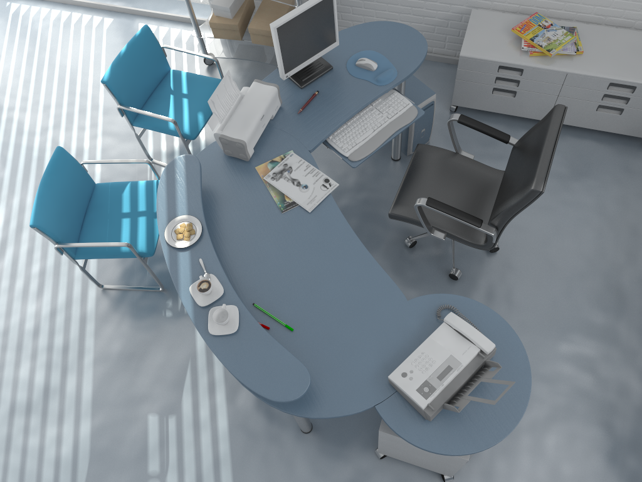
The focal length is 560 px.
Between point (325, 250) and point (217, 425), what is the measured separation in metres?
1.13

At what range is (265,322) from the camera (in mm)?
2268

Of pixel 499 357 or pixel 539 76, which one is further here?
pixel 539 76

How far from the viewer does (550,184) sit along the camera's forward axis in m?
3.37

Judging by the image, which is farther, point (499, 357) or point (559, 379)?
point (559, 379)

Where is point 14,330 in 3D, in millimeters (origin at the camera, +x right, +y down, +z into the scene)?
(-1753, 512, 3183)

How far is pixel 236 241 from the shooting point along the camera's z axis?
2465 millimetres

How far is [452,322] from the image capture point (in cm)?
212

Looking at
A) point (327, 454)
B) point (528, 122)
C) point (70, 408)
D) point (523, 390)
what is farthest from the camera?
point (528, 122)

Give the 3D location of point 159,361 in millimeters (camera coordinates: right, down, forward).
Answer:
(-877, 656, 3021)

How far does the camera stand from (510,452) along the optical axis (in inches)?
104

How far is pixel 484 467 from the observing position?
2.63 meters

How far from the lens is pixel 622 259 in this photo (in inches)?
122

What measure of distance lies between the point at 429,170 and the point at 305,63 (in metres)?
0.84

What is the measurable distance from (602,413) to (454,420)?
44.6 inches

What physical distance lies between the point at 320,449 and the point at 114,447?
41.3 inches

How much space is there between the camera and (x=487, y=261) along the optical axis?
3151mm

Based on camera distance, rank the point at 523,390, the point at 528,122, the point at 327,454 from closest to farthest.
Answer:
the point at 523,390, the point at 327,454, the point at 528,122

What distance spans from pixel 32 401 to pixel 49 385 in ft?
0.37

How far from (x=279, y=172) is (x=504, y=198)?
104 cm

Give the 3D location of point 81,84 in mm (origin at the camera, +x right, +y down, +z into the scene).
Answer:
(-1776, -1161, 4128)

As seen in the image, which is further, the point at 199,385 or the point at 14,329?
the point at 14,329

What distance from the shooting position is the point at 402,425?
6.65 feet
